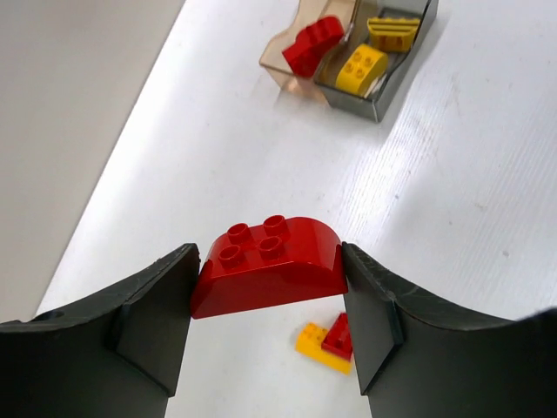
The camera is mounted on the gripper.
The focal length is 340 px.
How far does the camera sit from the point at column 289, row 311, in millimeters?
417 millimeters.
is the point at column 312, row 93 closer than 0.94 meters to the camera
Yes.
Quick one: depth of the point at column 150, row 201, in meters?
0.526 meters.
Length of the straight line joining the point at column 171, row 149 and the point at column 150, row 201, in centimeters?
8.7 centimeters.
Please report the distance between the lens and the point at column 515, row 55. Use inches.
14.9 inches.
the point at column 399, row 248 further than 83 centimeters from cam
No.
